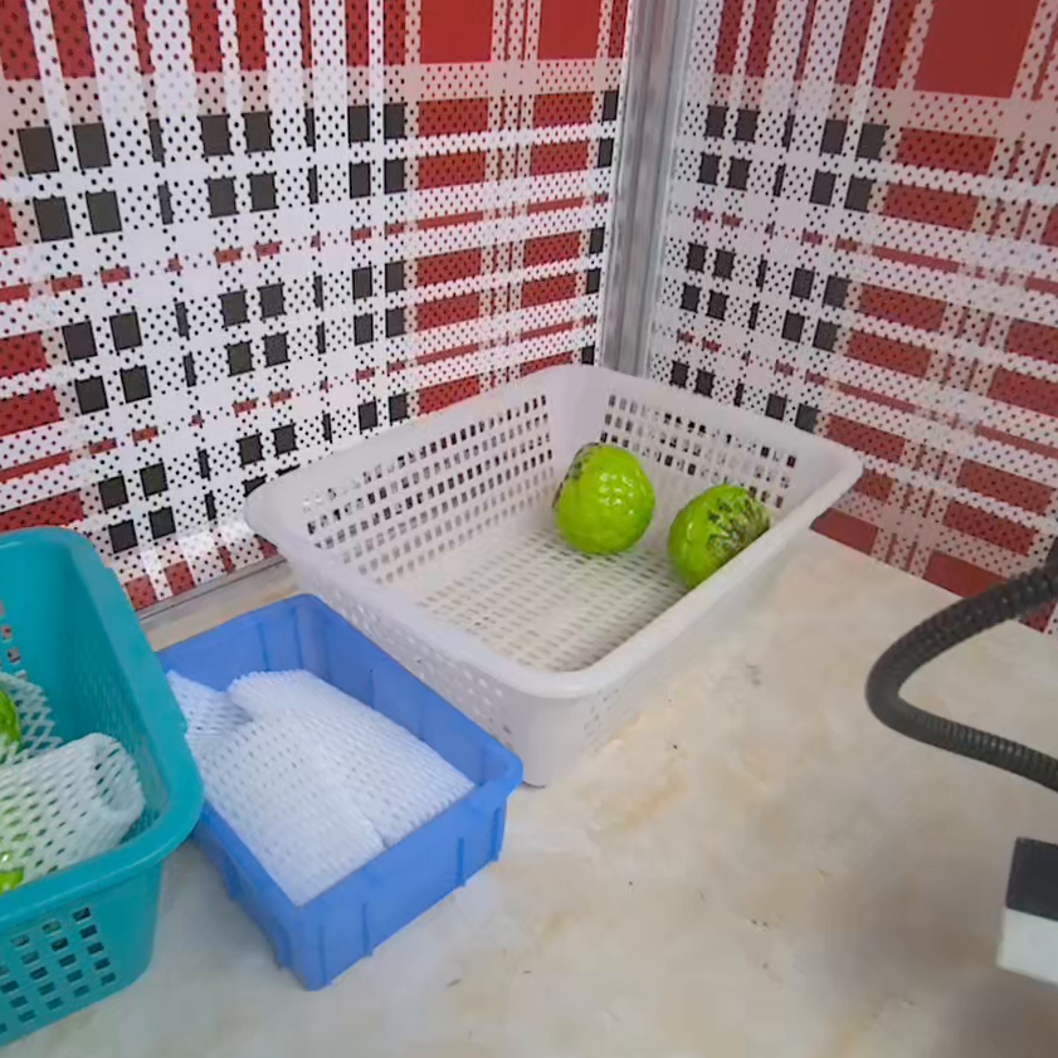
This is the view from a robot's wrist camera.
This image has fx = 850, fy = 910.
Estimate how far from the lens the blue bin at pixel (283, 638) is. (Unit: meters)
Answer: Measured from the camera, the blue bin at pixel (283, 638) is 0.512 meters away.
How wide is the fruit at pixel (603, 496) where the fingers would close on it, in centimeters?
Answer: Width-wise, the fruit at pixel (603, 496) comes in at 6.9 centimeters.
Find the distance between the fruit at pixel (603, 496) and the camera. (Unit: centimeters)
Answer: From the lens, the fruit at pixel (603, 496) is about 61.7 centimeters away.
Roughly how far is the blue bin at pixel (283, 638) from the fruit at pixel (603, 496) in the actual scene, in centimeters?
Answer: The 3D distance between the blue bin at pixel (283, 638) and the fruit at pixel (603, 496) comes to 25.3 centimeters.
